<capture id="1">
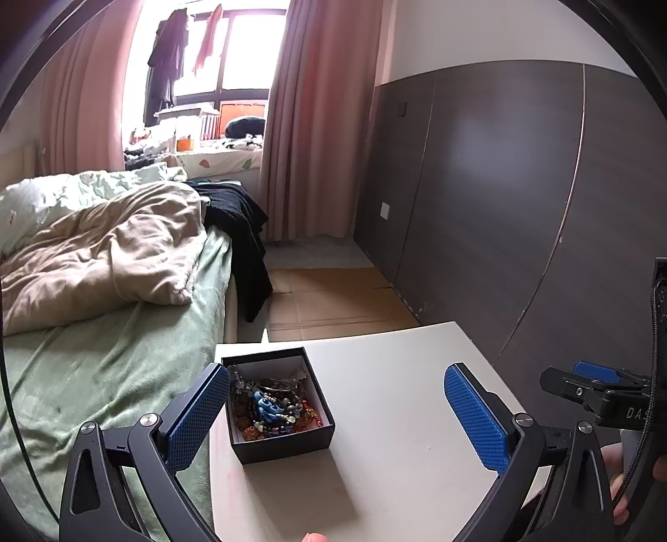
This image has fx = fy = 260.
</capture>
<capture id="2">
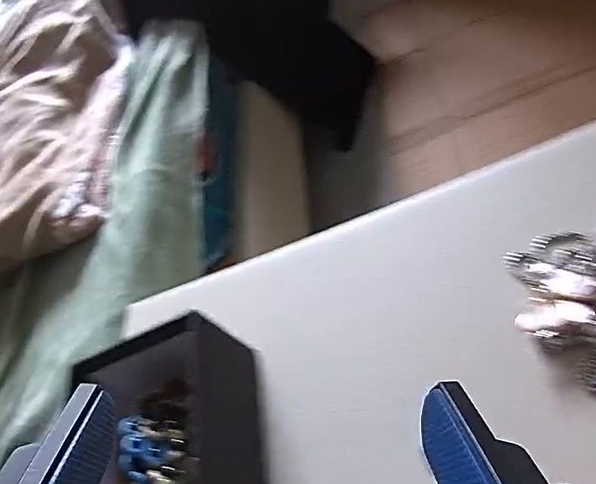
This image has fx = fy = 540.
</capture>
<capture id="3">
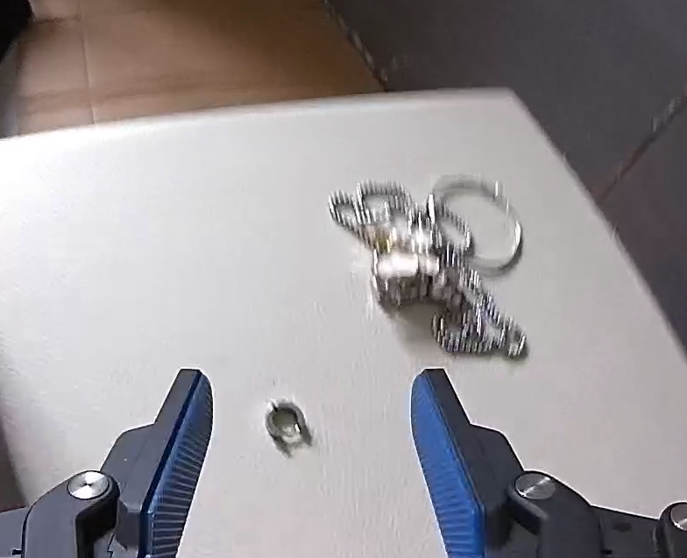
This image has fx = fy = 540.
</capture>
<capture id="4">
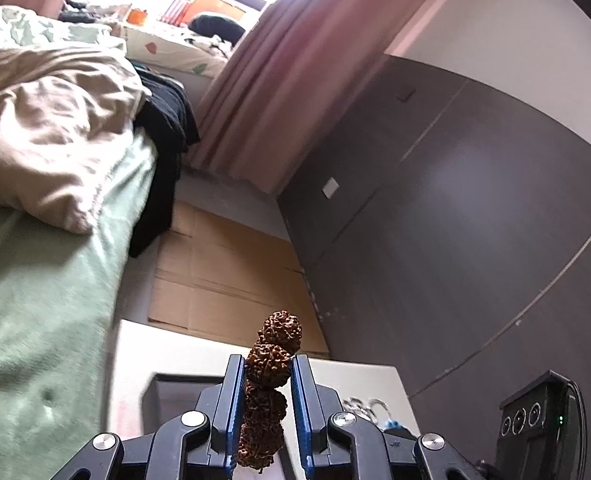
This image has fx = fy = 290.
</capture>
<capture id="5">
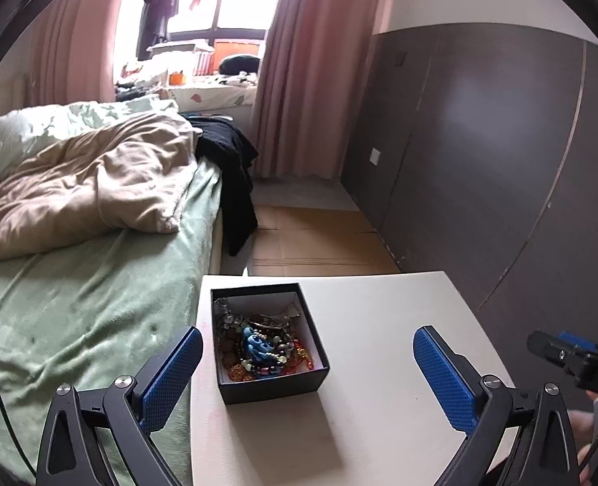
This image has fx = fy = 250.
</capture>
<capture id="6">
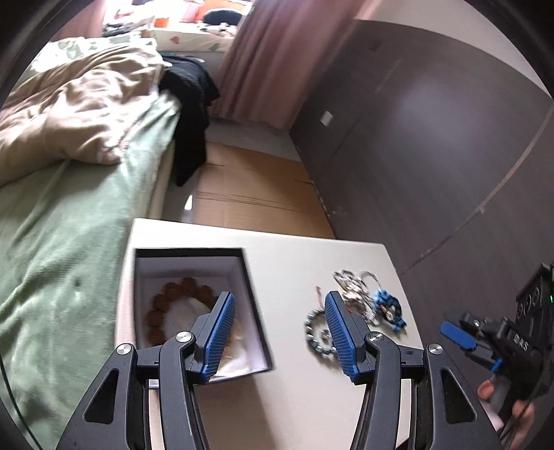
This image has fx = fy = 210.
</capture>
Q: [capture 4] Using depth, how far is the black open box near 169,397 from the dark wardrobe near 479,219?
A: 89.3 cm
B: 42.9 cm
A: A
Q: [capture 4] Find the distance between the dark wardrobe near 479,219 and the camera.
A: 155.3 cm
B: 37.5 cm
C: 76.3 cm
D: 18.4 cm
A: C
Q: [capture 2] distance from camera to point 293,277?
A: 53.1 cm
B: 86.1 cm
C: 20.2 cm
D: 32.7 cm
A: D
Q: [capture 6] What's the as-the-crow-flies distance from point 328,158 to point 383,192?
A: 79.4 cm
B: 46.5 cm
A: B
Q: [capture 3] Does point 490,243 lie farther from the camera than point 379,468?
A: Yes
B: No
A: A
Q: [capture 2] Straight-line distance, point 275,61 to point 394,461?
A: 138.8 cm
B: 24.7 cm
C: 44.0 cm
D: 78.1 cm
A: D
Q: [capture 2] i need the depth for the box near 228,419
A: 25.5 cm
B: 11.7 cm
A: A
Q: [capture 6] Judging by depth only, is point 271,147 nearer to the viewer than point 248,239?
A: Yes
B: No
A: B
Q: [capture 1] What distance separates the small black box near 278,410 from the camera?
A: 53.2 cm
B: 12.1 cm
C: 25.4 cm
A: C
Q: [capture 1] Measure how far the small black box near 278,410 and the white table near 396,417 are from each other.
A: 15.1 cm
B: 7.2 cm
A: A
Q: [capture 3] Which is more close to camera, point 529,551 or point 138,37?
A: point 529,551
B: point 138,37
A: A
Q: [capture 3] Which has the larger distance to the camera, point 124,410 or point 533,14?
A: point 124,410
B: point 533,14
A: B
